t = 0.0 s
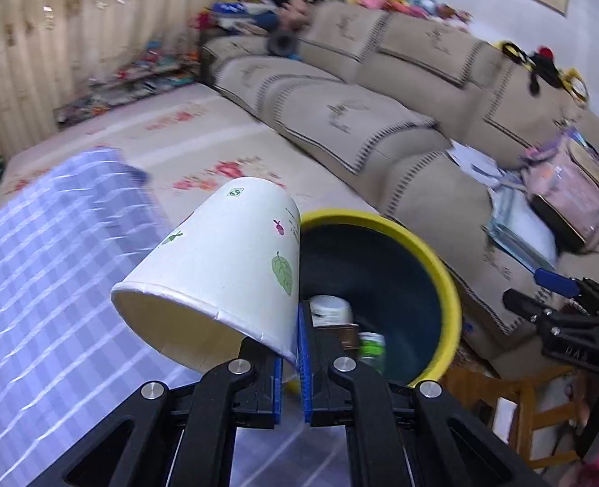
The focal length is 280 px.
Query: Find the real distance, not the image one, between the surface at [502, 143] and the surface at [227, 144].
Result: 1.315 m
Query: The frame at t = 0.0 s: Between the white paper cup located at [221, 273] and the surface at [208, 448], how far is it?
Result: 0.059 m
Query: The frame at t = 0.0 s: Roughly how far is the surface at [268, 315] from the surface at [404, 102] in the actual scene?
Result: 1.494 m
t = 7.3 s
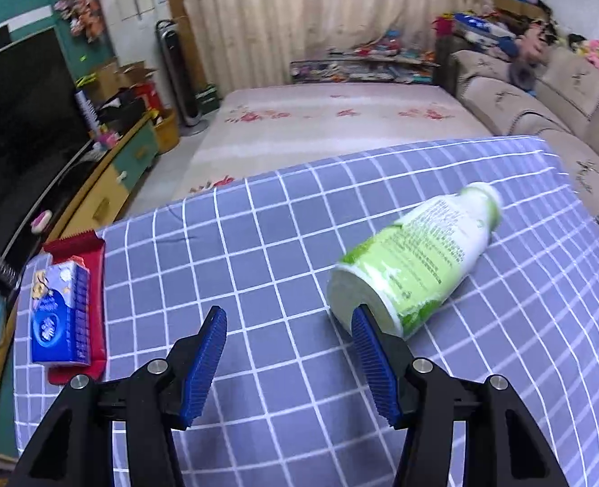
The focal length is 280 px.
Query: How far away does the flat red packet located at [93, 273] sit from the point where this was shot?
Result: 0.167 m
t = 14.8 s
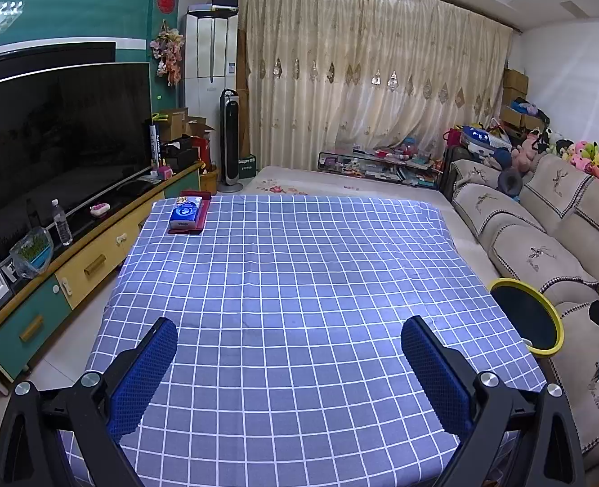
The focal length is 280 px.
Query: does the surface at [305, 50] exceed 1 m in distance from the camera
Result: Yes
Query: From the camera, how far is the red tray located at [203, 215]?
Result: 0.538 m
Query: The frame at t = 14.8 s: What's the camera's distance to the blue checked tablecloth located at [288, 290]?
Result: 0.388 m
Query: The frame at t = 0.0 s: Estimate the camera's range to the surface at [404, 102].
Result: 1.243 m
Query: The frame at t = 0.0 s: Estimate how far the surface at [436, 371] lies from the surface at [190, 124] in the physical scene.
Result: 1.636 m
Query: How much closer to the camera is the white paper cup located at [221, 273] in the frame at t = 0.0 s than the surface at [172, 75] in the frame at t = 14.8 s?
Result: 1.819 m
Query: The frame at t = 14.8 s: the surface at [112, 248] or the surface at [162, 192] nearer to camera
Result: The surface at [112, 248]
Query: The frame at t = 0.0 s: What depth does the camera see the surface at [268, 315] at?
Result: 0.090 m
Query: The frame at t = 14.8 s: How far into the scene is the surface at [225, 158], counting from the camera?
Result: 2.434 m
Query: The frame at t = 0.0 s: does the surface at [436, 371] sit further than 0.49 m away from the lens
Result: No
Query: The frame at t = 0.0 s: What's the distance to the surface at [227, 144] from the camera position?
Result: 1.291 m
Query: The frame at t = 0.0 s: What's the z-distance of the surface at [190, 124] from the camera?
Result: 1.417 m
